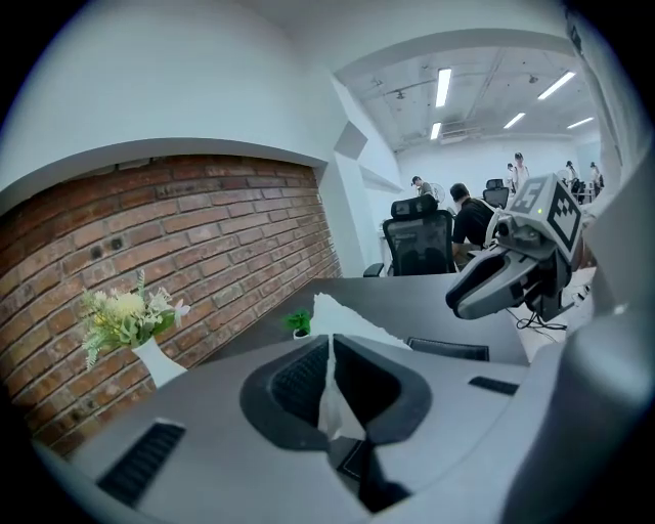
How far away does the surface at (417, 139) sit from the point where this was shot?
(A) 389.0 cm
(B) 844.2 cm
(A)
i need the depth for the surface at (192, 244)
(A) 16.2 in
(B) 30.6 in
(A)
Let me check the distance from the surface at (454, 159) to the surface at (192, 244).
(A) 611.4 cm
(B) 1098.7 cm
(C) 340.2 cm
(A)
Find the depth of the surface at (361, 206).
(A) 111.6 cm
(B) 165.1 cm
(A)
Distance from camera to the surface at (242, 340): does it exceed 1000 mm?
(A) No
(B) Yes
(A)
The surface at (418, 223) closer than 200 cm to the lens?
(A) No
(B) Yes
(B)
